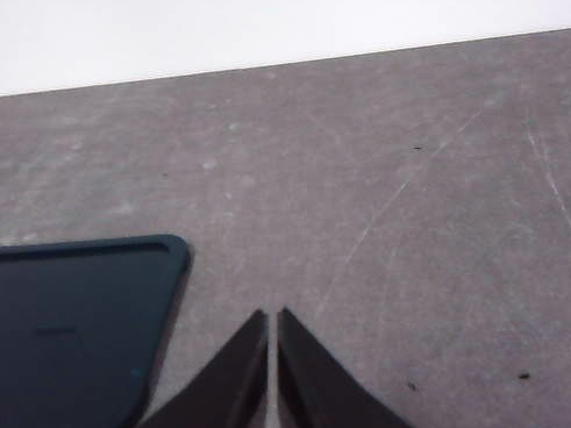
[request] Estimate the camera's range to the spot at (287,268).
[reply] 341mm.
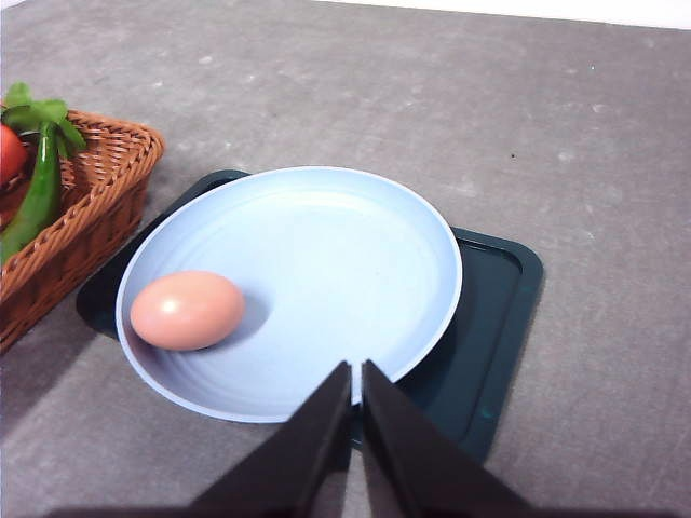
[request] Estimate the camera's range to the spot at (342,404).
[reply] 98mm.
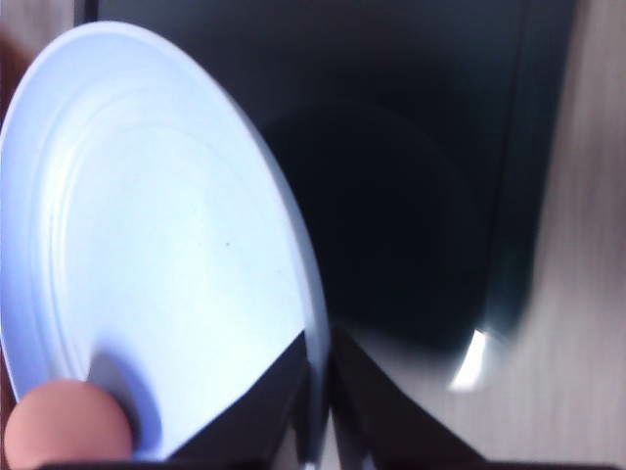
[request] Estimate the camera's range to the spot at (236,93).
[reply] 195mm.
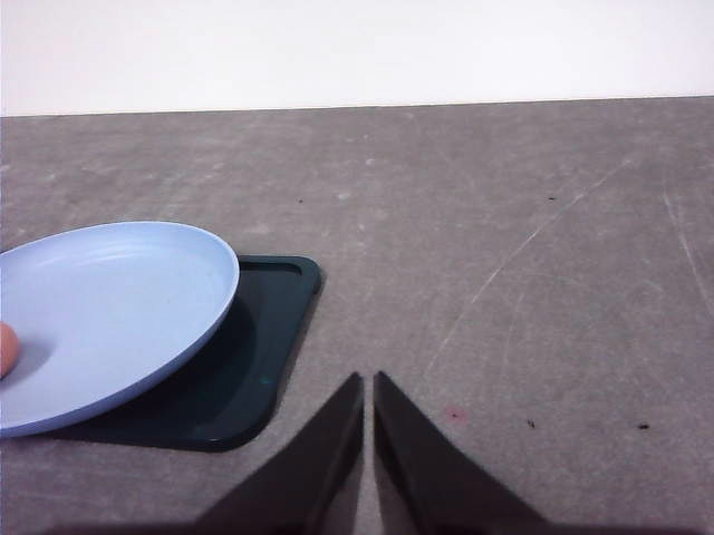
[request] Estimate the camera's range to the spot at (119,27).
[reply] 667mm.
